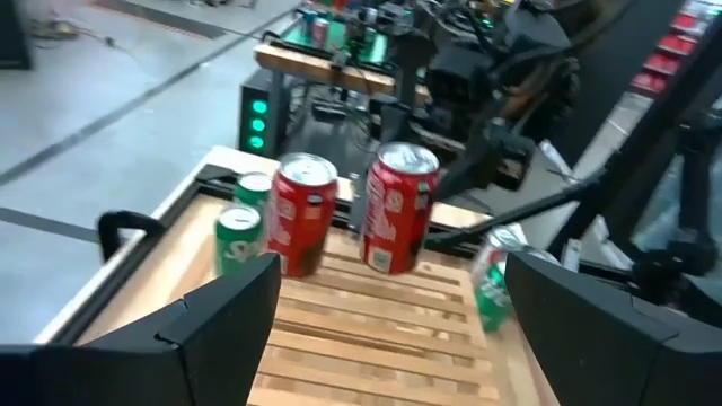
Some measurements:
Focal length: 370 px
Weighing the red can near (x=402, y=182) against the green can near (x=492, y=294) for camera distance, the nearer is the red can.
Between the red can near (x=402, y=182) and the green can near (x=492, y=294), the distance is 0.344 m.
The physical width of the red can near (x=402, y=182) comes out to 0.058 m.
